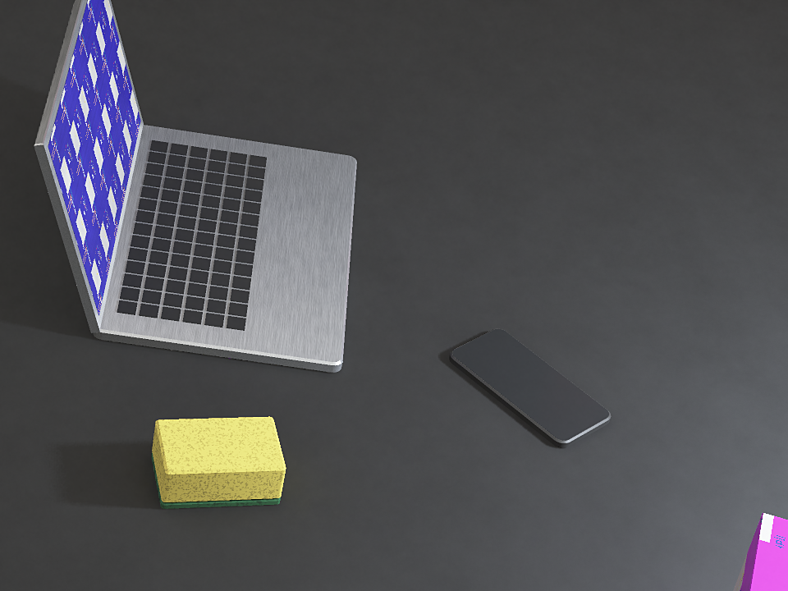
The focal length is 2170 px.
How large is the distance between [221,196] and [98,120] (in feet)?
0.53

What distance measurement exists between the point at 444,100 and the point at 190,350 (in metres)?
0.51

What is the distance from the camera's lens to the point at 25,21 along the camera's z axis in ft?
7.29

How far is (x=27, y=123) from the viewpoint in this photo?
6.837 feet

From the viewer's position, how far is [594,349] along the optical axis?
195.5 centimetres

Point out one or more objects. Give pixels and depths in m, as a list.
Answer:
- laptop (191,220): 1.985 m

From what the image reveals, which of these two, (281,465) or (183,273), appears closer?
(281,465)

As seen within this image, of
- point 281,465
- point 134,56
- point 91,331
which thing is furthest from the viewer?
point 134,56

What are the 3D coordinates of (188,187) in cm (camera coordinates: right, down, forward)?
(-19.2, -10.1, 202.4)

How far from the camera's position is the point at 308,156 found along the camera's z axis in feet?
6.88

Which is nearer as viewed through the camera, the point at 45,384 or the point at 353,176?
the point at 45,384

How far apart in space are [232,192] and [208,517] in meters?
0.42

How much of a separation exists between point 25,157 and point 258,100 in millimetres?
261

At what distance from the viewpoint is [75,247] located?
1793 millimetres

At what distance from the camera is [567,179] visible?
7.084 ft

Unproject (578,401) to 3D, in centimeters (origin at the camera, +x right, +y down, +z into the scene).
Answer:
(16.0, 9.2, 188.1)

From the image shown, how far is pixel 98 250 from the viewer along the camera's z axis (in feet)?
6.13

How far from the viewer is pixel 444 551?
172.3 centimetres
